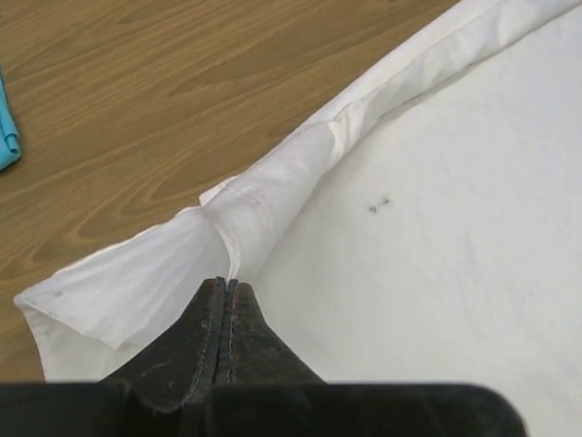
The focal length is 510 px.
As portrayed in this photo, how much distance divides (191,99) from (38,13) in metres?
0.176

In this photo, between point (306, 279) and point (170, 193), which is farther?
point (170, 193)

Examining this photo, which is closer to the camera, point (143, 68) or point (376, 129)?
point (376, 129)

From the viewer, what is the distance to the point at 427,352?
30.3 cm

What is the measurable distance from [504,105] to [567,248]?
11.1 cm

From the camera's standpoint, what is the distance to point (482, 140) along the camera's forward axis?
363 mm

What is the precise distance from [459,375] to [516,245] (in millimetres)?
92

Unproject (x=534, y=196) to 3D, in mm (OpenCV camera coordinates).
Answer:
(158, -14, 344)

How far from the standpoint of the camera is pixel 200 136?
0.373 m

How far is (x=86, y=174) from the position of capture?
14.26 inches

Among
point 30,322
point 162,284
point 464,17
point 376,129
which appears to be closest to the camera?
point 162,284

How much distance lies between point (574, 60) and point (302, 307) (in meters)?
0.272

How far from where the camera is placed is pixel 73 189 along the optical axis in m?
0.357

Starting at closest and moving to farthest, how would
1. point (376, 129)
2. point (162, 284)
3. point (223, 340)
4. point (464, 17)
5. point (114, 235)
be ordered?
point (223, 340)
point (162, 284)
point (114, 235)
point (376, 129)
point (464, 17)

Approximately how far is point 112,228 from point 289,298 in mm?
133

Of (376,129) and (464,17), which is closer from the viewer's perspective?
(376,129)

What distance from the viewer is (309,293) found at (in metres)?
0.319

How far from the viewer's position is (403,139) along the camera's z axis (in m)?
0.365

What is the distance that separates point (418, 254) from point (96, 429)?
31.1cm

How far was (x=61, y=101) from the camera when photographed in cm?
39.1

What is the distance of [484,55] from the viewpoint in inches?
15.27

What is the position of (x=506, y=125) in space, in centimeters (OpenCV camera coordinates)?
(14.9, -6.5, 36.7)

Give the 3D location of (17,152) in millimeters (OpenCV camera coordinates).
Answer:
(-204, -49, 362)
